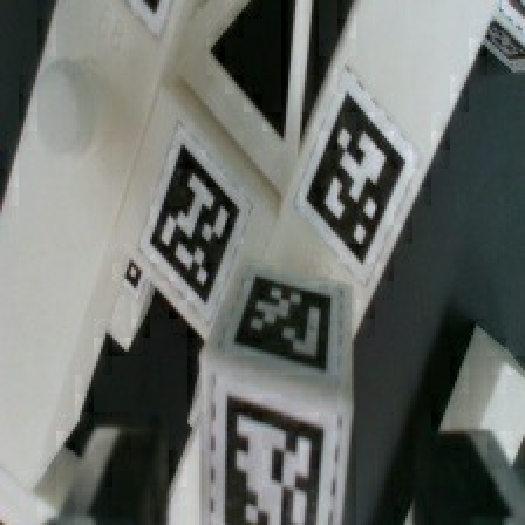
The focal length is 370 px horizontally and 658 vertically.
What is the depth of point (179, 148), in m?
0.110
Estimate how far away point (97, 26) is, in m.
0.106
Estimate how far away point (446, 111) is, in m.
0.102
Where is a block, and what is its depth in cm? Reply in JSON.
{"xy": [275, 418], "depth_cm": 7.8}
